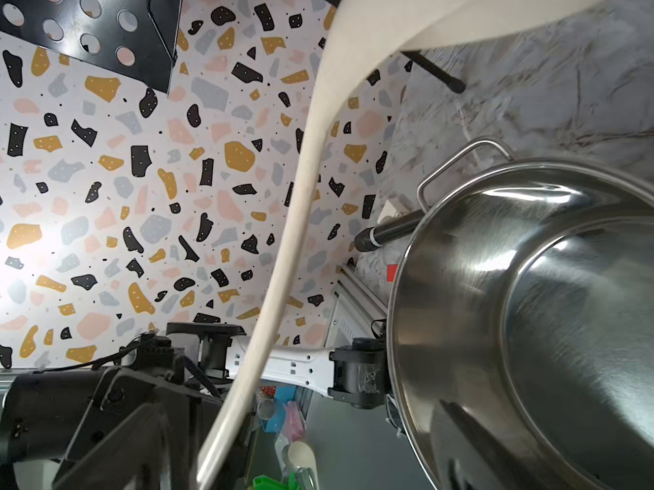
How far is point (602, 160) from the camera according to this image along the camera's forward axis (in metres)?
0.36

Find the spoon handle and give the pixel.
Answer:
[297,224]

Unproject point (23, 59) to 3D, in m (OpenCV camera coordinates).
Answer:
(-0.494, -0.282, 0.488)

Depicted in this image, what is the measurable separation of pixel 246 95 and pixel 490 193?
0.50 meters

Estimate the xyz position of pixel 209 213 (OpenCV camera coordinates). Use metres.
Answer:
(-0.251, -0.064, 0.682)

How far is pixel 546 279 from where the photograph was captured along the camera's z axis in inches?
15.44

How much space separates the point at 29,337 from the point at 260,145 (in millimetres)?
589

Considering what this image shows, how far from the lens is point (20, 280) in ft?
1.93

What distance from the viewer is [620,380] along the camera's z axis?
13.20 inches

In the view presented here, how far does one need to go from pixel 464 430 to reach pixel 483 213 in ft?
0.98

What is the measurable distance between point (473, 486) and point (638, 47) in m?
0.45

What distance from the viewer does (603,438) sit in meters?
0.34

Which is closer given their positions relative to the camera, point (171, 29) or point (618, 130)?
point (618, 130)

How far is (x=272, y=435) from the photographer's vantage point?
1.04 meters

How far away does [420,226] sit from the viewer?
353mm

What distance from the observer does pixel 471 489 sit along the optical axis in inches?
3.33

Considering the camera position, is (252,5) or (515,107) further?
(252,5)

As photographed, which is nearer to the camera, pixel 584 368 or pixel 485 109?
pixel 584 368
